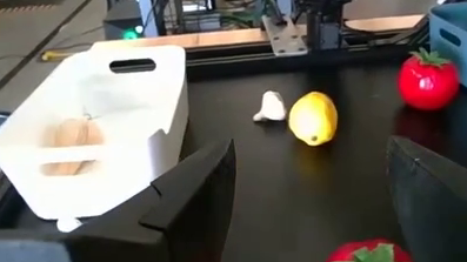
**Explaining to a person looking back at the camera: is the lemon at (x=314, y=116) on their right or left relative to the red tomato at (x=428, y=76)?**
Right

**Using only one horizontal arrow key, which one, right or left, walks a crosshair from the lemon onto the red tomato at (x=428, y=76)?**
Right

